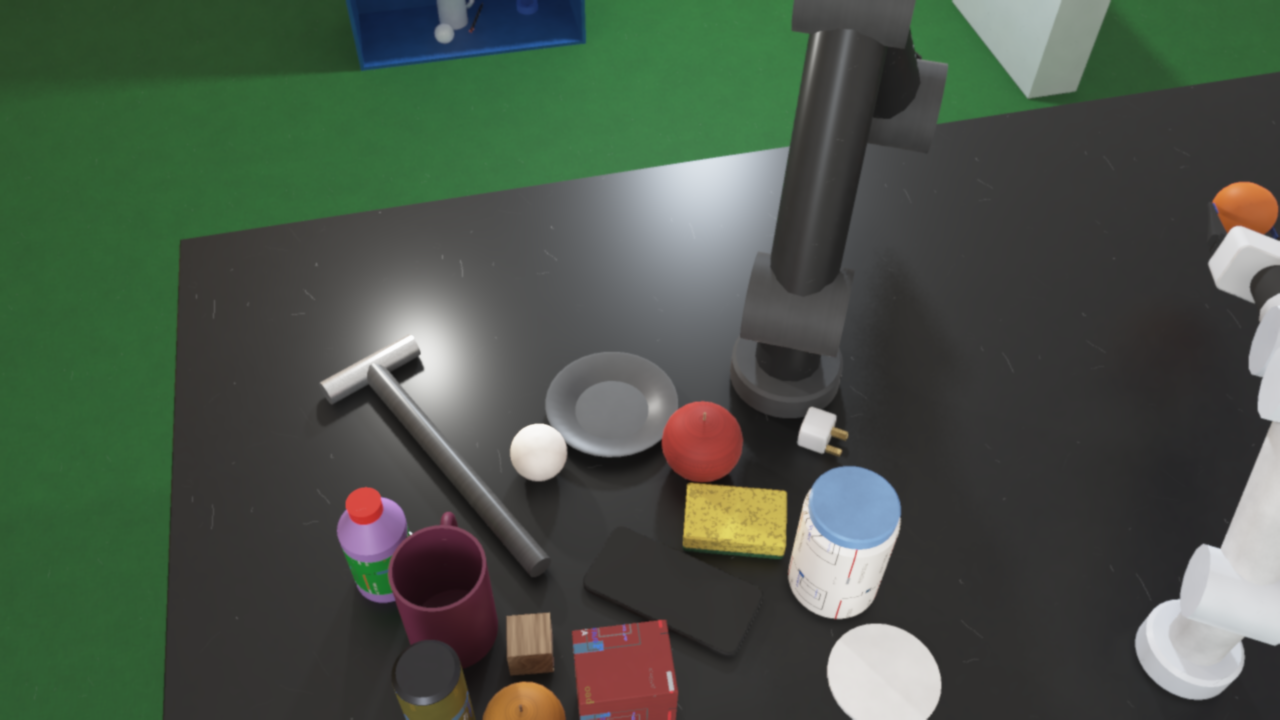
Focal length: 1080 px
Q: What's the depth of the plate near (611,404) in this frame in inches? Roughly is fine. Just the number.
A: 46
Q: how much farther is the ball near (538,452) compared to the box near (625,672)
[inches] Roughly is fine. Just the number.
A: 9
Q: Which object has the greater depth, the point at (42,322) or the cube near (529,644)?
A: point at (42,322)
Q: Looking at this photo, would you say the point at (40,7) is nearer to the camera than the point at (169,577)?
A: nope
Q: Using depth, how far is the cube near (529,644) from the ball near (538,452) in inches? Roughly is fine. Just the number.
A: 8
